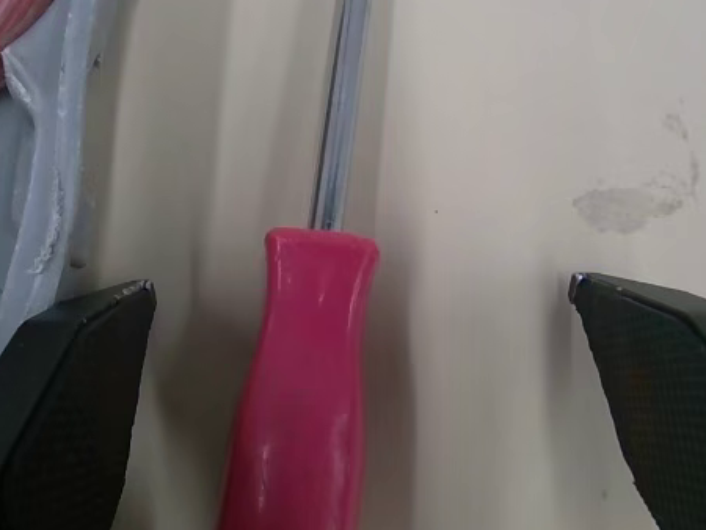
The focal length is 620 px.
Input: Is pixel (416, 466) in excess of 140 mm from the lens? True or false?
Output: False
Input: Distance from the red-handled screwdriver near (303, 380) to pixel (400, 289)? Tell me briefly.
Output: Around 28 mm.
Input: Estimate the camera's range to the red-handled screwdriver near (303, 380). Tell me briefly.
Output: 88 mm from the camera.
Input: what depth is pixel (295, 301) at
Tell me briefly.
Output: Approximately 91 mm.
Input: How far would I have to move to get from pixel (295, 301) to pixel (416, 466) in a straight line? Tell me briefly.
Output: Just about 36 mm.
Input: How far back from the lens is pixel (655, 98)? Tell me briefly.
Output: 116 mm from the camera.
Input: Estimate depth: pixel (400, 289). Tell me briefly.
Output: I'd estimate 108 mm.
